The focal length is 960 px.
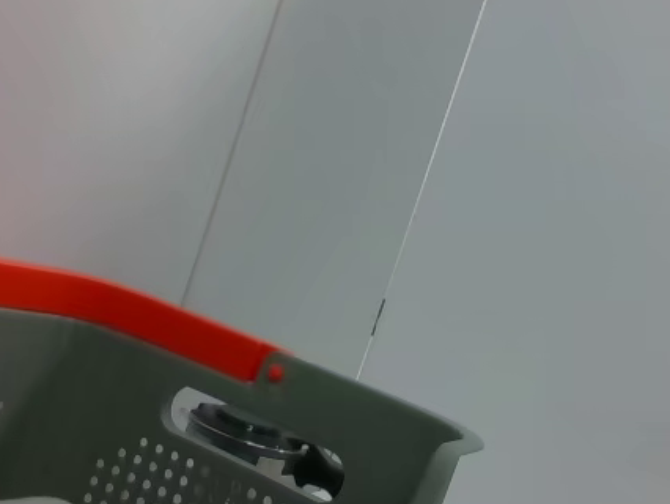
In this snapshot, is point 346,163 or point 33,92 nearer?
point 33,92

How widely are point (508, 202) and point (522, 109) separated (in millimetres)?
93

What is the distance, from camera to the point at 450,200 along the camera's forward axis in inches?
38.81

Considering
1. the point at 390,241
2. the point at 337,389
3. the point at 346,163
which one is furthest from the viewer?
the point at 390,241

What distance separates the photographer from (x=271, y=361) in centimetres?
49.8

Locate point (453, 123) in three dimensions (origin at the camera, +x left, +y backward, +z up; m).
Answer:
(-0.122, -0.991, 0.132)

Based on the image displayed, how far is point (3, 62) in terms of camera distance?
48.8 centimetres

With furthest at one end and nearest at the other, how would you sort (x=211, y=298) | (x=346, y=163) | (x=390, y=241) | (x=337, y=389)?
(x=390, y=241) > (x=346, y=163) > (x=211, y=298) > (x=337, y=389)

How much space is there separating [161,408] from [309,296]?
35.0 cm

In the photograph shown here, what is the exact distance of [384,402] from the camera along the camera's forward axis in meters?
0.461

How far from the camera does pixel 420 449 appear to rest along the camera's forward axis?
0.446m

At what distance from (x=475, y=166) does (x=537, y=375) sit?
0.219 m

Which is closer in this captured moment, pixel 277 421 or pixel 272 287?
pixel 277 421

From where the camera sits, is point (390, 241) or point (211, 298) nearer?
point (211, 298)

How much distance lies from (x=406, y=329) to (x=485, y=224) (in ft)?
0.452

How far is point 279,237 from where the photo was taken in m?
0.781

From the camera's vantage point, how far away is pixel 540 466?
93.0 centimetres

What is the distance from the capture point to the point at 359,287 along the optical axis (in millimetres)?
947

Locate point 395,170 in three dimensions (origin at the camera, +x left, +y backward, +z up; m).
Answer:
(-0.059, -0.933, 0.079)

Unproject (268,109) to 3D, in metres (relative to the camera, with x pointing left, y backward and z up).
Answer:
(0.049, -0.707, 0.105)

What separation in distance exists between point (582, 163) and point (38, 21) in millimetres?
585

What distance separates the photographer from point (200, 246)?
0.688 metres

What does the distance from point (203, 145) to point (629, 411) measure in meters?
0.494
